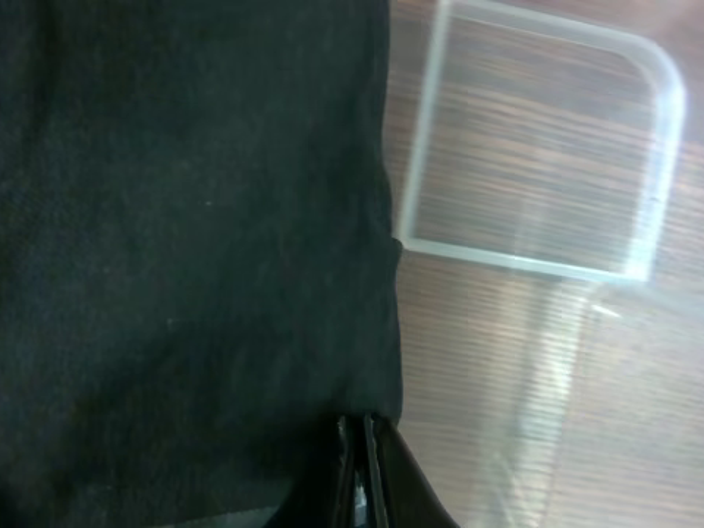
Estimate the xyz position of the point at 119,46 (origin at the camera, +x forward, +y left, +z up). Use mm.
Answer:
(122, 59, 55)

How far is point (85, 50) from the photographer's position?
0.400 feet

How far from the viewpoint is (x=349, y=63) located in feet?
0.423

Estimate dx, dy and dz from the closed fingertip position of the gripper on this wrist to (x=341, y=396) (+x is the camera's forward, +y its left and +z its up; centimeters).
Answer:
(3.9, 0.6, -0.3)

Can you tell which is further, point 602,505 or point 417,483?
point 602,505

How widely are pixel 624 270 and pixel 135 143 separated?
146 mm

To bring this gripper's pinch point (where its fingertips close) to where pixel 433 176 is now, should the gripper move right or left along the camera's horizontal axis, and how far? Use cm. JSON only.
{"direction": "right", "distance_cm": 2.0}

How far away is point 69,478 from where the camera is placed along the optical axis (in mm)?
130

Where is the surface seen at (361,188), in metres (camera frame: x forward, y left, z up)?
(0.133, -0.003, 0.021)

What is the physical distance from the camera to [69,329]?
126 millimetres

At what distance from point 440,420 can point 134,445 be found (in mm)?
87

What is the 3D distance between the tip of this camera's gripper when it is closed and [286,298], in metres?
0.049

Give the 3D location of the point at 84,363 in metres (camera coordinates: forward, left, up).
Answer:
(0.127, 0.070, -0.026)

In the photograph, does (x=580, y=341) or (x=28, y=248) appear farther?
(x=580, y=341)

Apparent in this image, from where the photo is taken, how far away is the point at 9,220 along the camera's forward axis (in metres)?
0.124

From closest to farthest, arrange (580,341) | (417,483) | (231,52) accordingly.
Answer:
(417,483)
(231,52)
(580,341)

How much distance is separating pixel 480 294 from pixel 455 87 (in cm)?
6.1

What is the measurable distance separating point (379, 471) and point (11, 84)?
128 mm

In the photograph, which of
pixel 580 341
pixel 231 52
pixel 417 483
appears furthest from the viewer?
pixel 580 341

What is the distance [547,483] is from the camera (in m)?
0.149

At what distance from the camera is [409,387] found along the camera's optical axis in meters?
0.143

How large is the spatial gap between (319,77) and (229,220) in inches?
1.79

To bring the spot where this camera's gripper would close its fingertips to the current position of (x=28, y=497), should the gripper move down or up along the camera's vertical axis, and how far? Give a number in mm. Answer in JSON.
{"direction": "down", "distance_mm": 28}

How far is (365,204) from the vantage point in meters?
0.133

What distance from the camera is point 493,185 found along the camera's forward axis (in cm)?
13.9

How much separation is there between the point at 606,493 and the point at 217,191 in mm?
153
